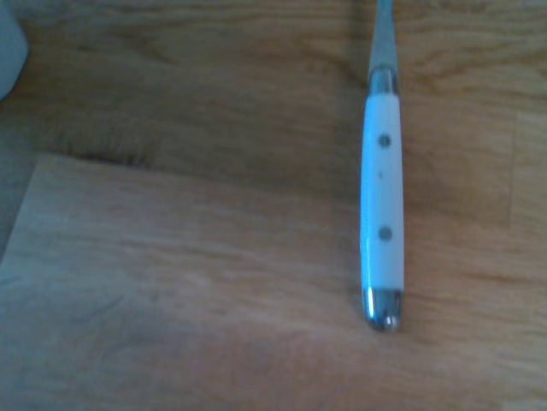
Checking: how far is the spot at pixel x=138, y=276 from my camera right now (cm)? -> roughly 18.8 centimeters
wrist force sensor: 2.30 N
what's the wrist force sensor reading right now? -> 2.30 N
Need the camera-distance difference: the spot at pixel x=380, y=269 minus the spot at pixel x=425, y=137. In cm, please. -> roughly -2.8 centimeters
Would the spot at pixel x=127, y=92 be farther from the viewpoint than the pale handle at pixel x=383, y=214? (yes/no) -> yes
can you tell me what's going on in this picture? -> a piece of cutlery with a white, riveted handle and shiny metal ends lies on a brown wood surface, with its far end out of view. there's a straight edge in the wood on the left, and part of a smooth pale grey object shows in the top left corner. the picture is a bit blurry.
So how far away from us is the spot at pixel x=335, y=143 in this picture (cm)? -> roughly 20.2 centimeters
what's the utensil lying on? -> the utensil is lying on a brown wood surface.
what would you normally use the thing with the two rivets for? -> eating or preparing food
